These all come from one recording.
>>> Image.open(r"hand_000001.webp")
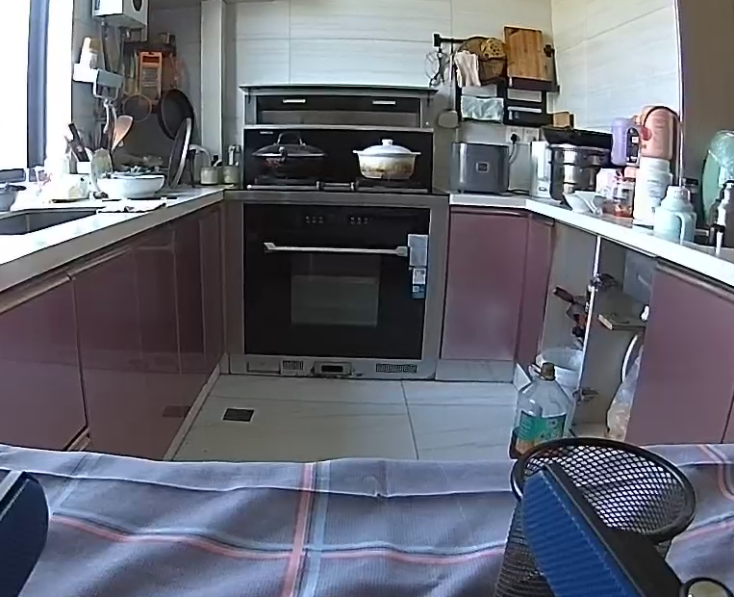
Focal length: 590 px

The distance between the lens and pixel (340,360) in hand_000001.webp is 250 centimeters.
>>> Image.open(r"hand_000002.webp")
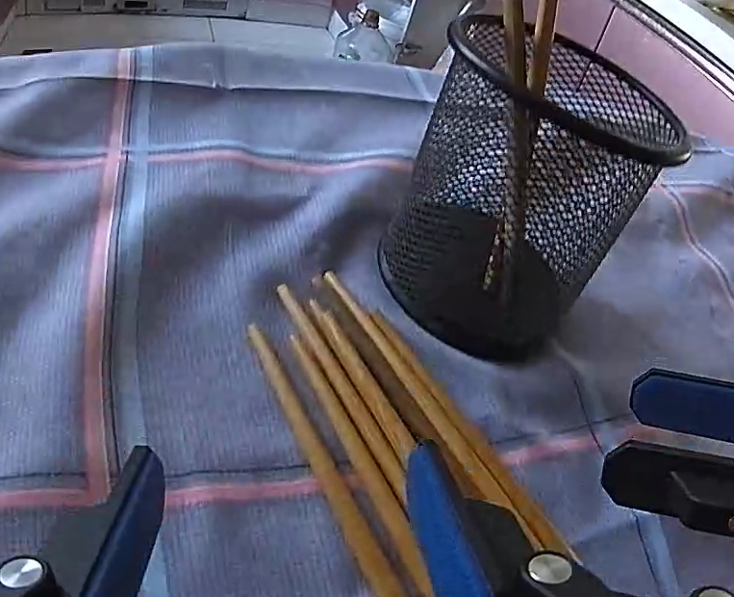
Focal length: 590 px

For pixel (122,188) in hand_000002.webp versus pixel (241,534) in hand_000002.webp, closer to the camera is pixel (241,534) in hand_000002.webp.
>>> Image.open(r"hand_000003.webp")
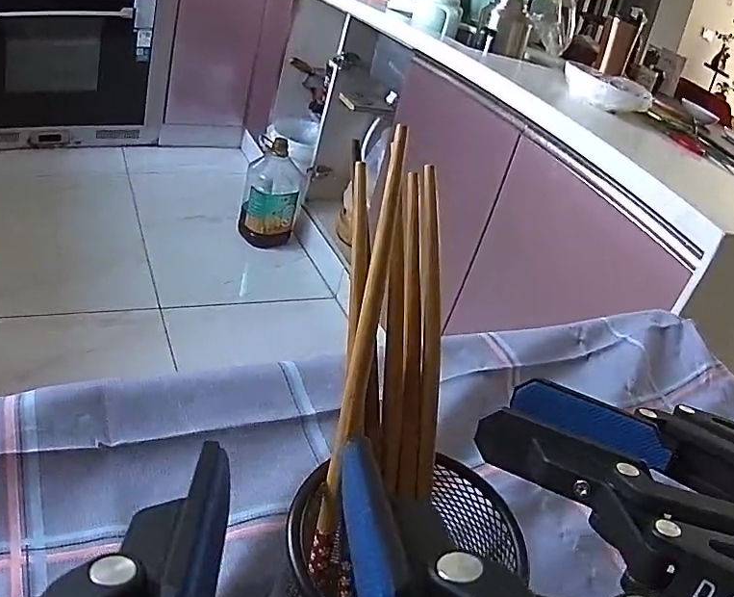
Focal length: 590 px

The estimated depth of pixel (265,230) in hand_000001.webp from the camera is 235 centimeters.
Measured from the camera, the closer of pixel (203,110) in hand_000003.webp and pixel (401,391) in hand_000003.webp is pixel (401,391) in hand_000003.webp.
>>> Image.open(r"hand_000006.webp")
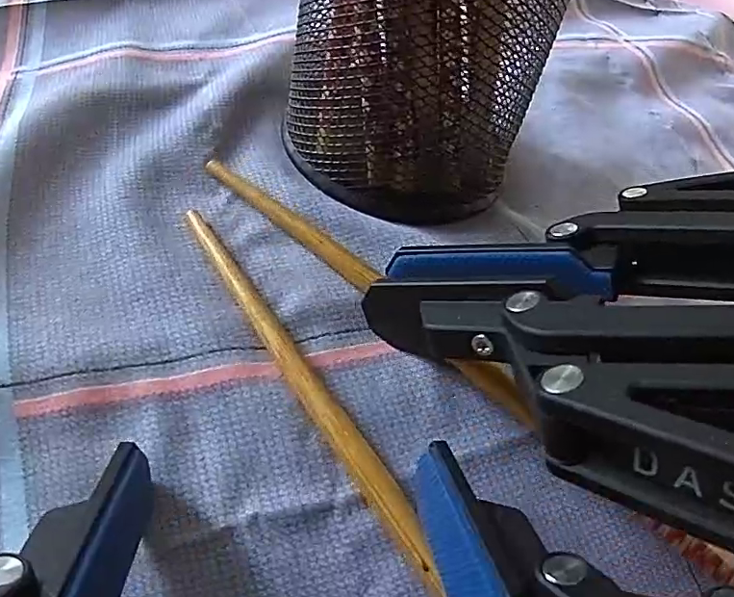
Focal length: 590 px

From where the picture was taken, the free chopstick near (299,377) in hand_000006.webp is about 14 centimeters away.
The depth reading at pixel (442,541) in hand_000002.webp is 10 centimeters.
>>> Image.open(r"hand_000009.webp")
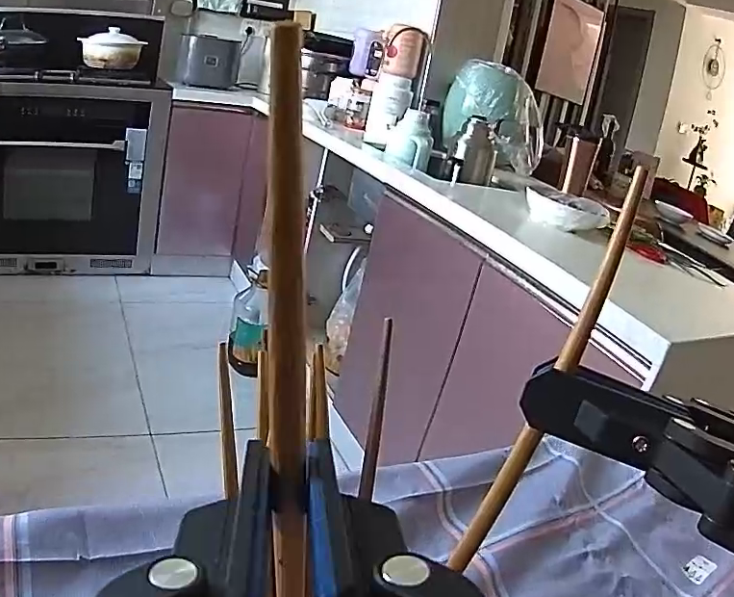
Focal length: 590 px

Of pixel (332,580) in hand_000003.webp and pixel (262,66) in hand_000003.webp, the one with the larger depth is pixel (262,66) in hand_000003.webp.
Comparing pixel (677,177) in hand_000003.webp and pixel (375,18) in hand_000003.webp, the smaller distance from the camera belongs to pixel (677,177) in hand_000003.webp.
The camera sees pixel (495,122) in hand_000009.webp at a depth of 164 centimeters.
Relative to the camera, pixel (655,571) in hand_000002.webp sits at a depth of 17 centimeters.
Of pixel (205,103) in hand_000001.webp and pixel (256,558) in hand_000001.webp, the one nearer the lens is pixel (256,558) in hand_000001.webp.
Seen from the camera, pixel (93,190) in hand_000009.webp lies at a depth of 210 centimeters.
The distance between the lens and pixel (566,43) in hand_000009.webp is 344 centimeters.
